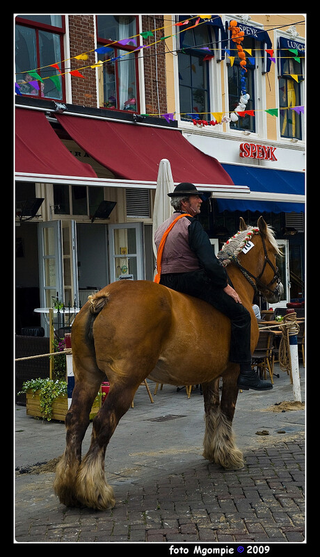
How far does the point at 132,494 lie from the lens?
17.5ft

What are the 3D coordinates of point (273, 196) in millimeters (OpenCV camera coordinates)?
(2742, -1979, 14922)

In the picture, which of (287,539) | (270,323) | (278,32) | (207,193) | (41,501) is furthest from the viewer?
(278,32)

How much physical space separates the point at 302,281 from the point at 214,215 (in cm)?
444

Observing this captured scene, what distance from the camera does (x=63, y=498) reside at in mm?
4996

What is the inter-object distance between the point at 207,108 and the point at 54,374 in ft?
31.5

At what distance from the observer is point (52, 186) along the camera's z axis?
12.6 meters

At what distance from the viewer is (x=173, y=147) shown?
13742 mm

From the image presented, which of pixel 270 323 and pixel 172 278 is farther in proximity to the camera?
pixel 270 323

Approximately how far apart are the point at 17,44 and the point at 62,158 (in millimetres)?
2728

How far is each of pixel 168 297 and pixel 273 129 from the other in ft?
43.4

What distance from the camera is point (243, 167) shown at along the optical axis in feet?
52.1

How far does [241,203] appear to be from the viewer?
14953 millimetres

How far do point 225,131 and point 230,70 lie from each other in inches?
67.9

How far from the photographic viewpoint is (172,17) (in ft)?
46.5

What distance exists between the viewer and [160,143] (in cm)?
1354

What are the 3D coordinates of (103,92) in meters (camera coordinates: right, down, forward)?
(-1.22, -4.02, 13.35)

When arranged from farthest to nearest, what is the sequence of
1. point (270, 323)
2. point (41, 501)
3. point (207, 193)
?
point (207, 193) > point (270, 323) > point (41, 501)

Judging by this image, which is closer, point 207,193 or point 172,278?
point 172,278

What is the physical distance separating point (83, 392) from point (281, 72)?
48.1 ft

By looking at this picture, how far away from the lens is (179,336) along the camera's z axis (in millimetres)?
5273

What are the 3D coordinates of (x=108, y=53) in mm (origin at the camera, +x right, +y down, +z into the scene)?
(-1111, -4881, 13445)

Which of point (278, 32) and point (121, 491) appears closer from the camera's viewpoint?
point (121, 491)
